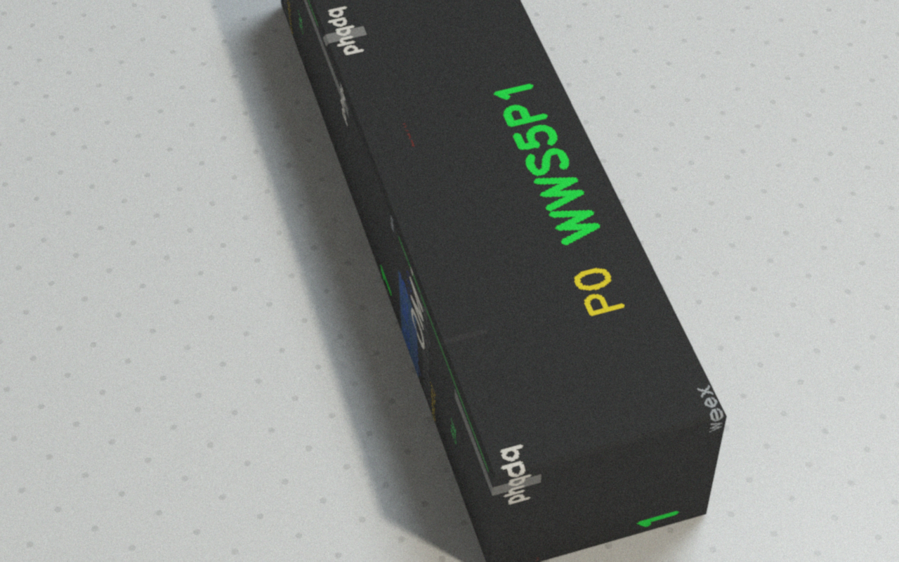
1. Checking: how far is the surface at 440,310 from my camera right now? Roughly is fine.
36cm
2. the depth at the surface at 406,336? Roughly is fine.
40cm
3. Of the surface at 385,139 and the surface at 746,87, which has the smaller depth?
the surface at 385,139
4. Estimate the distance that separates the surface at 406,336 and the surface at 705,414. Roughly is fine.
8cm
